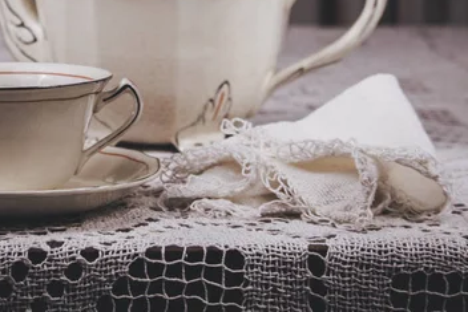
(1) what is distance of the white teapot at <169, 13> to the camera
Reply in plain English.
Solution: Seen from the camera, the white teapot at <169, 13> lies at a depth of 106.6 centimetres.
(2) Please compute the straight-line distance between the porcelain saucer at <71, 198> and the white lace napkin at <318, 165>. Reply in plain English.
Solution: Taking depth into account, the porcelain saucer at <71, 198> and the white lace napkin at <318, 165> are 13.2 centimetres apart.
